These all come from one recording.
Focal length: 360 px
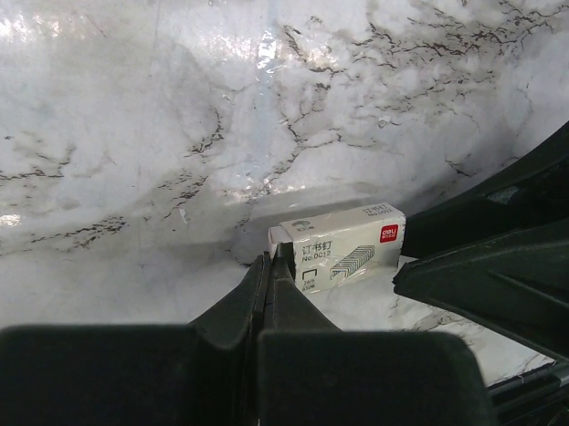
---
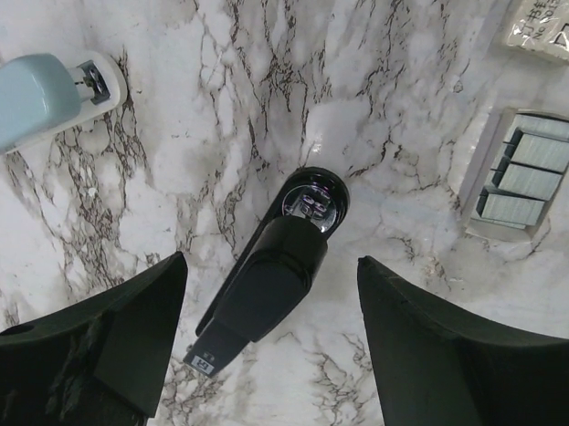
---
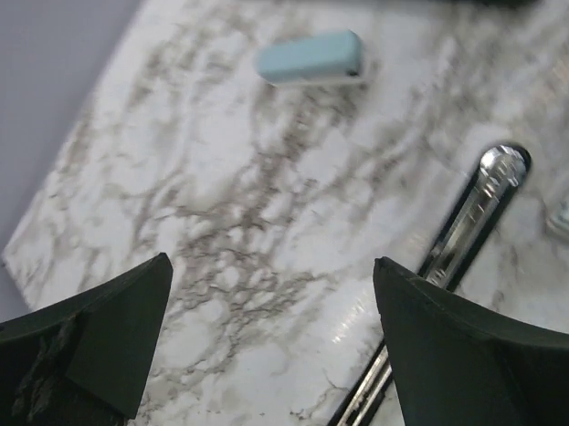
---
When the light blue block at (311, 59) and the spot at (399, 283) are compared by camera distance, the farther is the light blue block at (311, 59).
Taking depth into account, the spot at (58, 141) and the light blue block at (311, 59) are 42.4 cm apart.
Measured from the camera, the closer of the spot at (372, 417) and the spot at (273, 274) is the spot at (372, 417).
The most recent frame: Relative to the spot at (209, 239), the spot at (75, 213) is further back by 10.8 cm.
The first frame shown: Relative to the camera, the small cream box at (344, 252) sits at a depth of 15.1 cm.
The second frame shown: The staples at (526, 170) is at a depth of 15.1 cm.
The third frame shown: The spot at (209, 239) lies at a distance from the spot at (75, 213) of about 24.1 cm.
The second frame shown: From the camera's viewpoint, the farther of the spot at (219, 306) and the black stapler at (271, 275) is the spot at (219, 306).
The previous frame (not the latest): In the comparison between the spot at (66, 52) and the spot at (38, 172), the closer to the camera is the spot at (66, 52).
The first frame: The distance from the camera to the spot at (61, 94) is 11.6 cm.
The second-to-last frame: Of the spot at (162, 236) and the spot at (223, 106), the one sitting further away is the spot at (162, 236).
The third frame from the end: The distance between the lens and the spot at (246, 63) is 13.7 cm.
